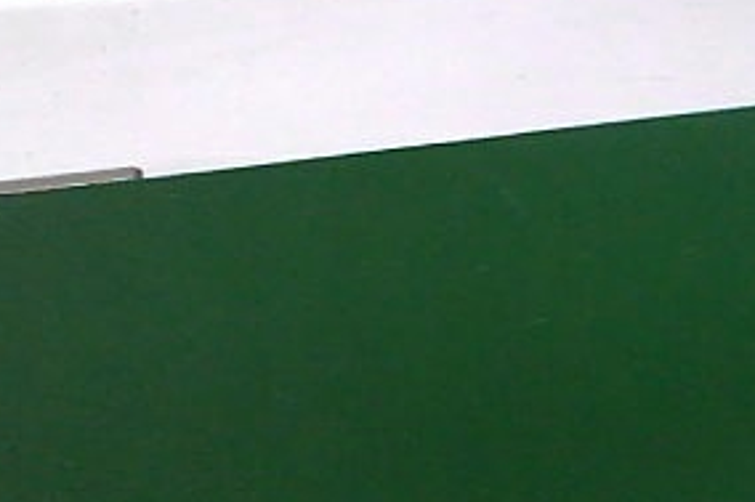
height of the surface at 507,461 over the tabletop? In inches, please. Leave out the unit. 2.7
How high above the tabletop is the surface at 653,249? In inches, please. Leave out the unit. 2.7
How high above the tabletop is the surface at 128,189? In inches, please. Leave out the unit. 2.7
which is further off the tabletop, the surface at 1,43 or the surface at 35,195 surface at 35,195
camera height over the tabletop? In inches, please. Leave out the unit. 13.3
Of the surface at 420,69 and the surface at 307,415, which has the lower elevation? surface at 420,69
